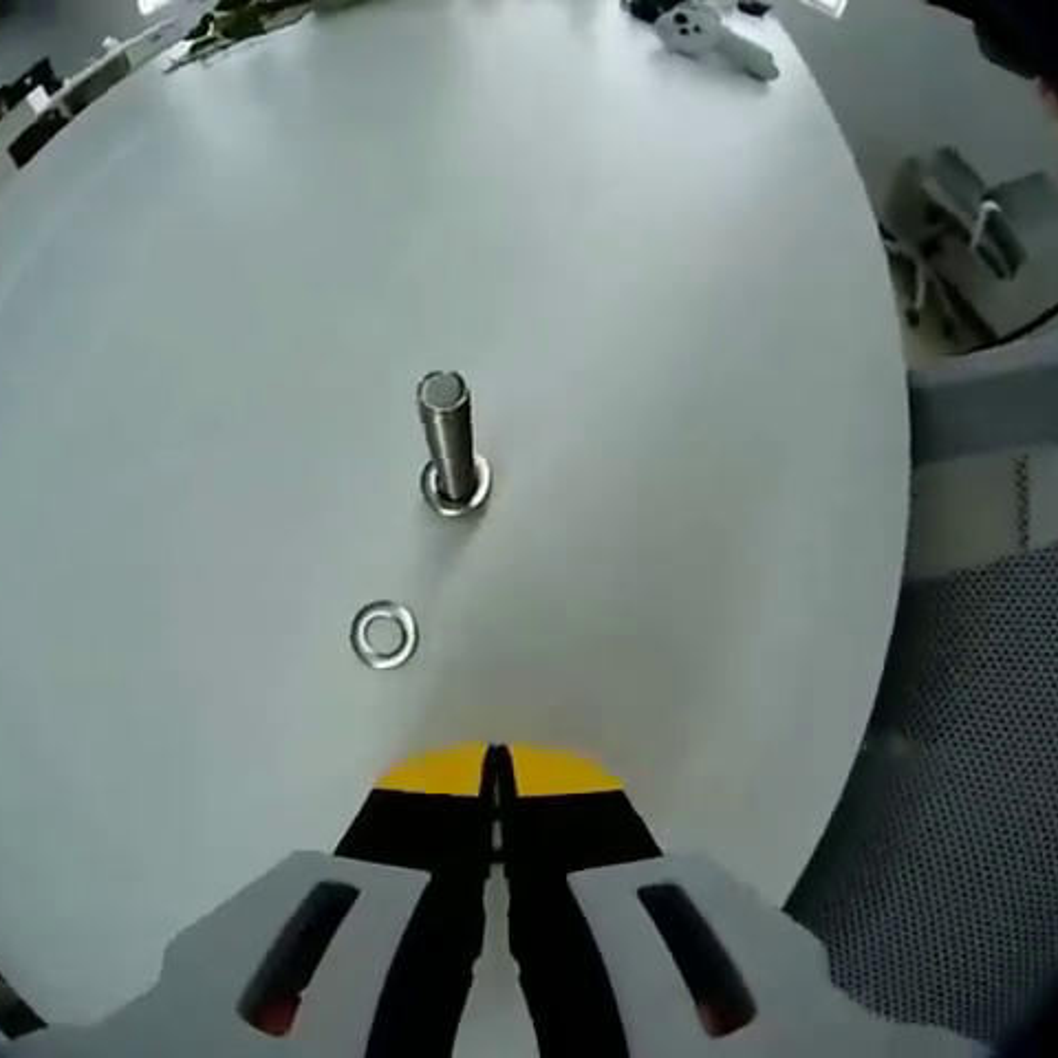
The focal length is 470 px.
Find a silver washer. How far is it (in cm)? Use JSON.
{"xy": [384, 611], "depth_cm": 13.2}
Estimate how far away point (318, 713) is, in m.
0.126
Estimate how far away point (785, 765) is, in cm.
12.1
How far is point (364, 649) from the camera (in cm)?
13.0
